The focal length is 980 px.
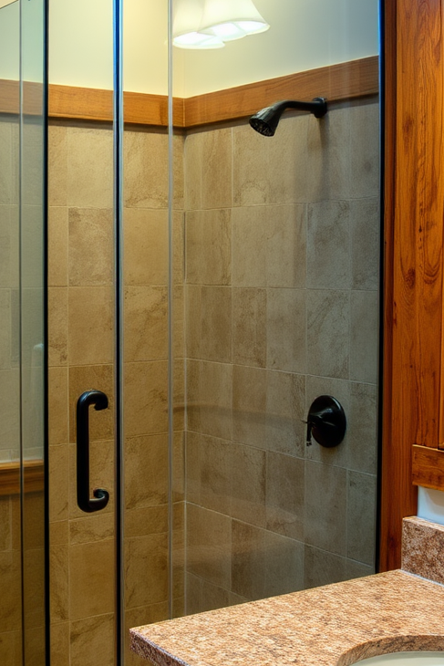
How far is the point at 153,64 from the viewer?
74.4 inches

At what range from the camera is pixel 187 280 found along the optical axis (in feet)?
6.40

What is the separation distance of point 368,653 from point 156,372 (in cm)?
68

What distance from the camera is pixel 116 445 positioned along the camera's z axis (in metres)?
1.97

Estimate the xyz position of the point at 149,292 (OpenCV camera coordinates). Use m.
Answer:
(-0.14, -0.08, 1.93)

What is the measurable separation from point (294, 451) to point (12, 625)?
2.89 ft

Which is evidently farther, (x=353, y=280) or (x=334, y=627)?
(x=353, y=280)

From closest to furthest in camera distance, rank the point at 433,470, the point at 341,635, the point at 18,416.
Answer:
1. the point at 341,635
2. the point at 433,470
3. the point at 18,416

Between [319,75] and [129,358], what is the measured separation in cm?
72

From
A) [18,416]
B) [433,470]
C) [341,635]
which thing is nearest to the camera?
[341,635]

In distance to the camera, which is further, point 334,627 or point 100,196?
point 100,196

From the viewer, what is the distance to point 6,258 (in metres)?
2.33

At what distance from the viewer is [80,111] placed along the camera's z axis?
2004mm

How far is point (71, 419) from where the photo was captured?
6.72 feet

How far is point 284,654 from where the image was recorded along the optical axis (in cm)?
150

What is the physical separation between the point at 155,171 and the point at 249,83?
0.90 feet

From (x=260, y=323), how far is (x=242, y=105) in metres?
0.45

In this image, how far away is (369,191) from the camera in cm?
211

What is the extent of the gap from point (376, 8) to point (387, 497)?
3.42 ft

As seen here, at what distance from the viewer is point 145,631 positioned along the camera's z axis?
1.61 metres

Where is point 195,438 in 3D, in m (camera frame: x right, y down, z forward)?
(-0.05, 0.22, 1.99)

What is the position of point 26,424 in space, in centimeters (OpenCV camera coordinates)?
(-46, 21, 226)

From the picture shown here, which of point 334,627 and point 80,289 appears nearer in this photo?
point 334,627
